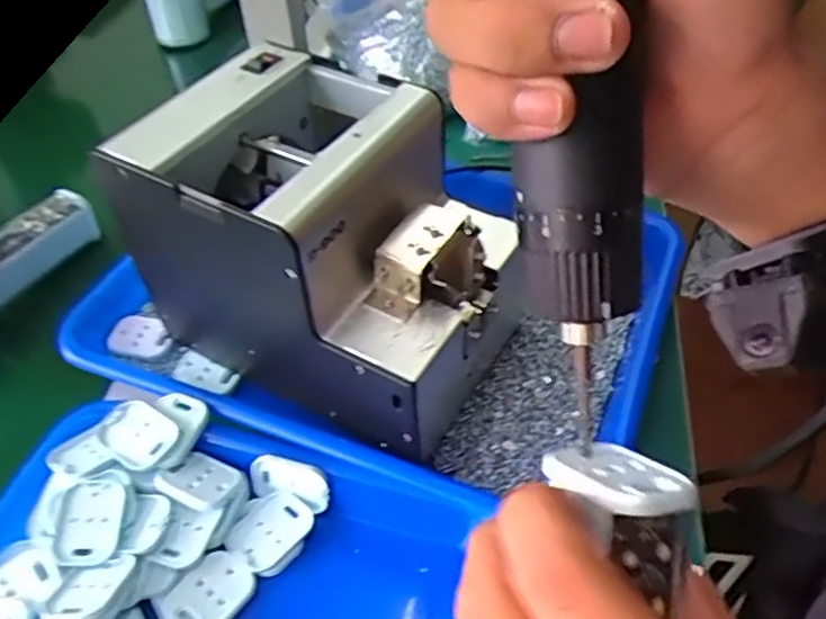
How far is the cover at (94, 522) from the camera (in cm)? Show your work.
Edge pixels: (89, 480), (89, 566)
Actual size ≈ 4.1 cm
Size in the image = 566 - 480 = 86 px
Focal length ≈ 710 px
Distance from the camera = focal length * actual size / size in the image = 710 * 4.1 / 86 = 33.8 cm
